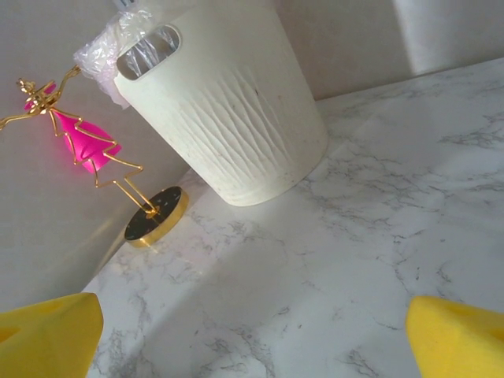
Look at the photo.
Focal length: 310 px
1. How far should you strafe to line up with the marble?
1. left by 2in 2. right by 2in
2.
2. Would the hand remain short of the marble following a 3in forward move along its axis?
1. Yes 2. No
1.
